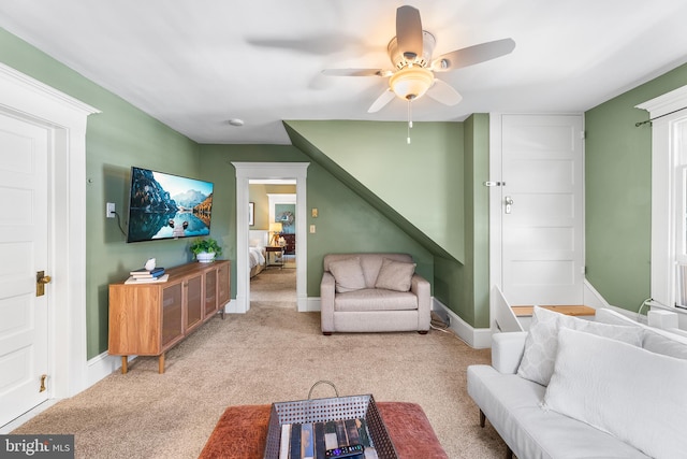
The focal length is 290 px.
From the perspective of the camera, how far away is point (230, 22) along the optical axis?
1.58m

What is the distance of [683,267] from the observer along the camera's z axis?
6.89 ft

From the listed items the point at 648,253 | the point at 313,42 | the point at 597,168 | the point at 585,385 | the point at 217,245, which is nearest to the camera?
the point at 585,385

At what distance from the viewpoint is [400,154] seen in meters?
3.16

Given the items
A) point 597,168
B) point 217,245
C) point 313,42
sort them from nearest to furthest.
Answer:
point 313,42
point 597,168
point 217,245

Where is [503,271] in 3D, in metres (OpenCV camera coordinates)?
(1.65, 0.43, 2.97)

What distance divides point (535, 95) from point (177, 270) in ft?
12.6

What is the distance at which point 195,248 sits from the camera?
356 cm

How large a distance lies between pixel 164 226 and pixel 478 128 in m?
3.26

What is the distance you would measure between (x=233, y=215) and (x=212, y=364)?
2.14 m

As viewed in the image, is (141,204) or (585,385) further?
(141,204)

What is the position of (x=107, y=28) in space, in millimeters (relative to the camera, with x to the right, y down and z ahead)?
(-1340, -1142, 1641)

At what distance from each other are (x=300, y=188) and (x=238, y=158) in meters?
0.97

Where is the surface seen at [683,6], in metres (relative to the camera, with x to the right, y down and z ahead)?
(1.74, -1.14, 1.48)

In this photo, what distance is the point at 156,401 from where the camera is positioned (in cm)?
205

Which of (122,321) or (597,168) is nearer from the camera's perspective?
(122,321)

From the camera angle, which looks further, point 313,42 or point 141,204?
point 141,204

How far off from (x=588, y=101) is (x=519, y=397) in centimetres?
269

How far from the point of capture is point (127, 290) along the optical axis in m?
2.31

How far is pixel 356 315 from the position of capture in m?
3.24

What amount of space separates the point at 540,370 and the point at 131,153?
359 centimetres

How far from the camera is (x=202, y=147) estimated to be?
409cm

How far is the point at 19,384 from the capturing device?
189cm
